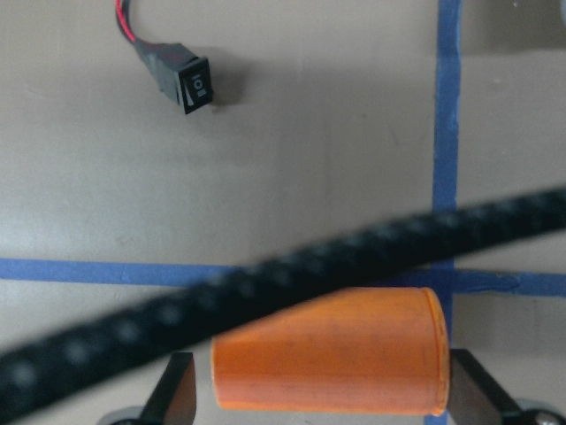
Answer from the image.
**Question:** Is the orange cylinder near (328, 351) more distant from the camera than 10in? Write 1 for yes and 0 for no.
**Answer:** 0

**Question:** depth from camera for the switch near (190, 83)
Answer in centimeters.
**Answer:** I'd say 16.3cm.

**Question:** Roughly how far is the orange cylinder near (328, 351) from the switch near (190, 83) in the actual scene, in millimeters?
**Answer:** It comes to 114mm.

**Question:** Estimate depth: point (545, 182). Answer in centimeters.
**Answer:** Depth: 17.3cm.

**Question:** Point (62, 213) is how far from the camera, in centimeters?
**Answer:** Point (62, 213) sits about 19.4cm away.

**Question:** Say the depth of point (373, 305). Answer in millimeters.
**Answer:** Its depth is about 151mm.

